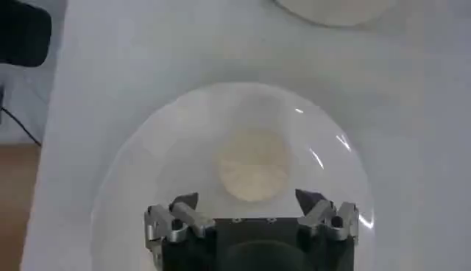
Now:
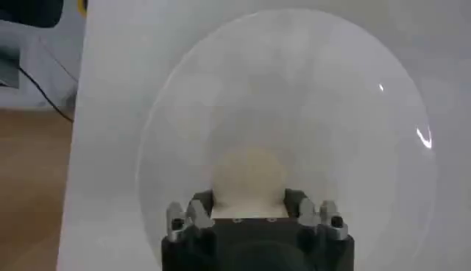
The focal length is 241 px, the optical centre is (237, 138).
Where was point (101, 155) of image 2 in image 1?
[60, 216]
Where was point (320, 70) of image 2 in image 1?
[263, 133]
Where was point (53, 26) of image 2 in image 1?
[38, 66]
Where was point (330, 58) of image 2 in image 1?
[271, 122]
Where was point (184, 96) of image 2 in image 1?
[136, 163]
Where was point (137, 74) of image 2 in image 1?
[95, 142]
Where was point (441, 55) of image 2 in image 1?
[377, 112]
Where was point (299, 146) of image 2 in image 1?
[245, 202]
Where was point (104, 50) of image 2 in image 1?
[66, 122]
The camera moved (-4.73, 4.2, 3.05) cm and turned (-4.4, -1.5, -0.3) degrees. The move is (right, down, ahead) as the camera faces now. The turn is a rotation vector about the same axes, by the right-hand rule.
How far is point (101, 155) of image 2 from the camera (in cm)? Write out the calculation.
Match in image 1: (60, 216)
Lens distortion: small
Without the rotation = (60, 216) rotated by (4.4, 1.5, 0.3) degrees = (73, 194)
Parallax in y = 194 - 155 = 39 px
Pixels from centre = 194 - 138 = 56 px
Depth = (focal length * move down - pixels from centre * move ahead) / parallax = (241 * 4.2 - 56 * 3.05) / 39 = (1012.2 - 170.8) / 39 = 841.4 / 39 = 21.6 cm
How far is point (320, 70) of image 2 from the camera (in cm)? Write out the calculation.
Match in image 1: (263, 133)
Lens distortion: small
Without the rotation = (263, 133) rotated by (4.4, 1.5, 0.3) degrees = (270, 115)
Parallax in x = 270 - 320 = -50 px
Pixels from centre = 270 - 237 = 33 px
Depth = (focal length * move right - pixels from centre * move ahead) / parallax = (241 * (-4.73) - 33 * 3.05) / (-50) = (-1139.93 - 100.65) / (-50) = -1240.58 / (-50) = 24.8 cm
